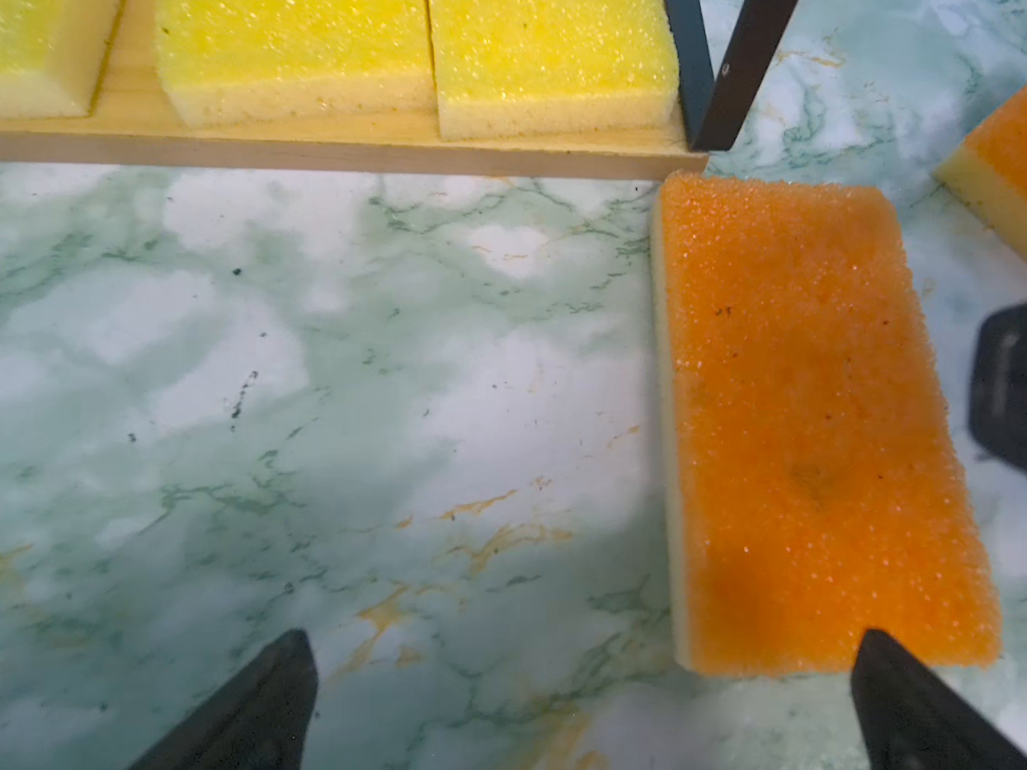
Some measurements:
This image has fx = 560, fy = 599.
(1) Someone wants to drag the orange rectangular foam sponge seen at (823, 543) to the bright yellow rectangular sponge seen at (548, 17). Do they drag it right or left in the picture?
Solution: left
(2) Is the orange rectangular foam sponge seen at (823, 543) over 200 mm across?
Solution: no
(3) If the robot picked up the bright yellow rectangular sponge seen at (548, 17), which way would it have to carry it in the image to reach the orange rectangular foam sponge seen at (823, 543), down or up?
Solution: down
